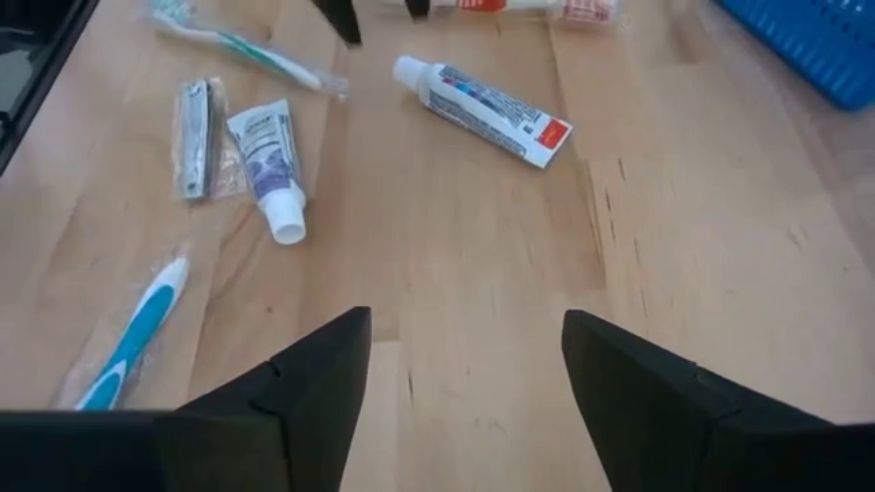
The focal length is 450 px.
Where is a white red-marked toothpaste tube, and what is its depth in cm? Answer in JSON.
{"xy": [514, 125], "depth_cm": 23.1}
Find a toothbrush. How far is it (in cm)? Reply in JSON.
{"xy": [159, 299], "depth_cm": 20.3}
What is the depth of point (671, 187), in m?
0.217
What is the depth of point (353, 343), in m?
0.088
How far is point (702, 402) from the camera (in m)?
0.062
